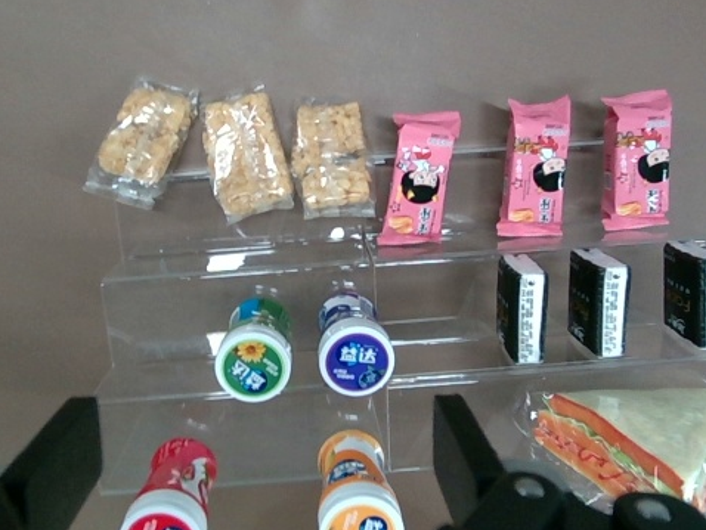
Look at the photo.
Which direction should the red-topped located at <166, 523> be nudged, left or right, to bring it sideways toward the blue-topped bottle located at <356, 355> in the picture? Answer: Right.
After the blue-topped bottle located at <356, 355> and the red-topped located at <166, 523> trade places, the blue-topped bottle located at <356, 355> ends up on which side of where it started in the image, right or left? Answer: Left.
